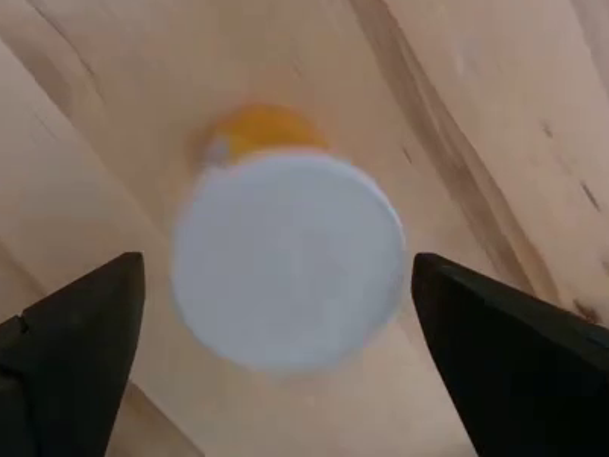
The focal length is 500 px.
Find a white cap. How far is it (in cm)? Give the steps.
Position in the image: (293, 274)
Edges: (173, 261), (404, 261)
Span in the image = 404 - 173 = 231 px
True span ≈ 4.2 cm
Depth = focal length × true span / span in the image = 500 × 4.2 / 231 = 9.1 cm
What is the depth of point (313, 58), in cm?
14.4
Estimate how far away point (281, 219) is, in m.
0.09
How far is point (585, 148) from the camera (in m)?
0.16
